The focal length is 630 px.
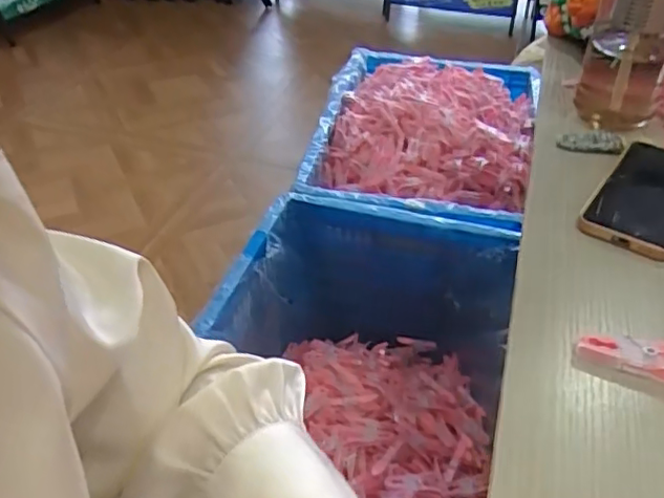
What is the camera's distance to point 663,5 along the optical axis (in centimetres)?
55.6

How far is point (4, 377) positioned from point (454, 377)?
35.54 inches

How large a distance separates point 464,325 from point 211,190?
0.919 meters

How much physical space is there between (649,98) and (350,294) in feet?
2.112

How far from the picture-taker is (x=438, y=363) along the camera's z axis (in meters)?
1.105

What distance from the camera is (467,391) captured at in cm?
102.3

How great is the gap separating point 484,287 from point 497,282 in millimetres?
26

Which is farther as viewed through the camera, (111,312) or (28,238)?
(111,312)

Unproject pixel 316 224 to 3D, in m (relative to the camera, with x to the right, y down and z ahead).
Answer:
(-0.027, -0.042, 1.094)

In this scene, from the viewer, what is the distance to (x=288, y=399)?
0.359 m

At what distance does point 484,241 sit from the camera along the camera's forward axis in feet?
3.375

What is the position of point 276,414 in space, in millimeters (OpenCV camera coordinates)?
(-29, 88, 336)

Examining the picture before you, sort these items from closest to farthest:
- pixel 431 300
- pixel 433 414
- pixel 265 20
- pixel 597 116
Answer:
pixel 597 116
pixel 433 414
pixel 431 300
pixel 265 20

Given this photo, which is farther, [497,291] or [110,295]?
[497,291]

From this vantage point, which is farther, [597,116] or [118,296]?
[597,116]

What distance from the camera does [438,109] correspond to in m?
1.230

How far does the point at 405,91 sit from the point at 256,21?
4.895 ft

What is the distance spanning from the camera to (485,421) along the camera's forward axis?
96.4cm

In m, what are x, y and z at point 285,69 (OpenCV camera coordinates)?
(-0.186, -0.726, 2.536)

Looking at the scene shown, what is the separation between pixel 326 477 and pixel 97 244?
173 millimetres

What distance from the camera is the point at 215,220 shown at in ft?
5.490

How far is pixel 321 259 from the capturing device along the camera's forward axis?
1.118 m

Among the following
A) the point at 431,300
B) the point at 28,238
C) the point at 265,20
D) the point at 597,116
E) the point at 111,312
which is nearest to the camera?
the point at 28,238
